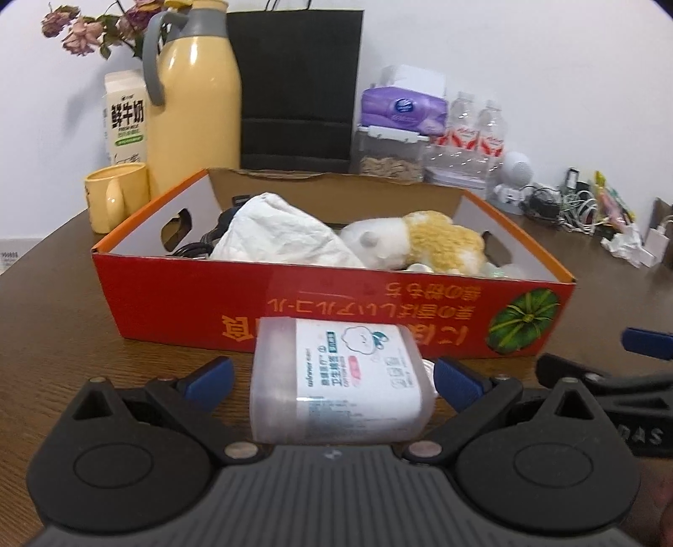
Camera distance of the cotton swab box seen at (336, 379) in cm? 13.4
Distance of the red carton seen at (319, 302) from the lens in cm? 17.1
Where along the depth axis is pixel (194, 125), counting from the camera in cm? 33.0
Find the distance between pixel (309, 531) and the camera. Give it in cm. 3.8
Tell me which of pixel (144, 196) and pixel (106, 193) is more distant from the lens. pixel (144, 196)
